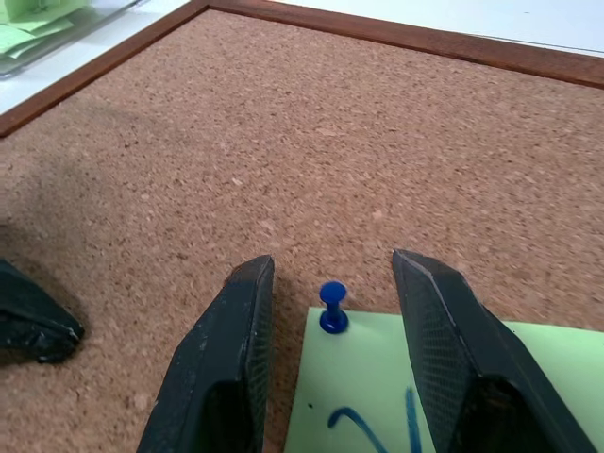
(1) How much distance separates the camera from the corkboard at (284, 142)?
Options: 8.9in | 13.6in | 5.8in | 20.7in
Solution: 5.8in
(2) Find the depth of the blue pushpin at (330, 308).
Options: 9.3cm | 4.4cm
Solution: 9.3cm
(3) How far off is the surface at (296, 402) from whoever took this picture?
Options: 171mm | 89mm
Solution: 89mm
